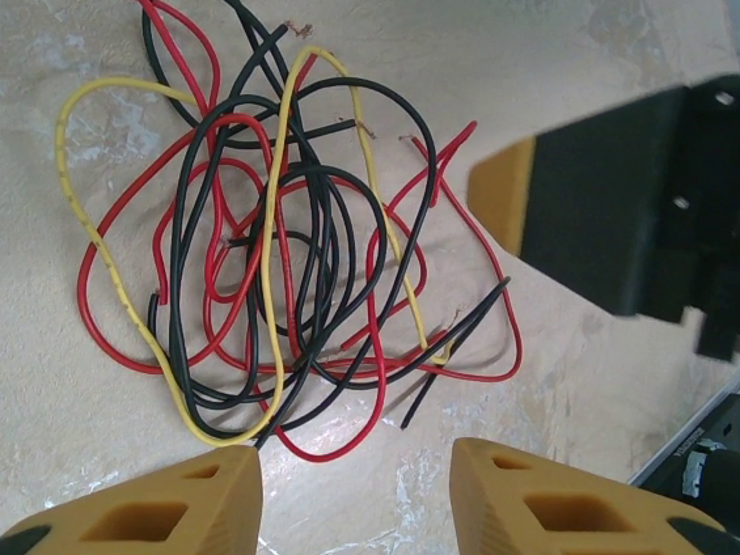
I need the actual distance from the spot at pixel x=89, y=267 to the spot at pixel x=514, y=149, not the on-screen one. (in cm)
15.5 centimetres.

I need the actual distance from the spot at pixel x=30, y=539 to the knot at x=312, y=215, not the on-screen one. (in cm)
17.4 centimetres.

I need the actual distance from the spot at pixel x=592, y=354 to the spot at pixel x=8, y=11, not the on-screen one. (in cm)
37.2 centimetres.

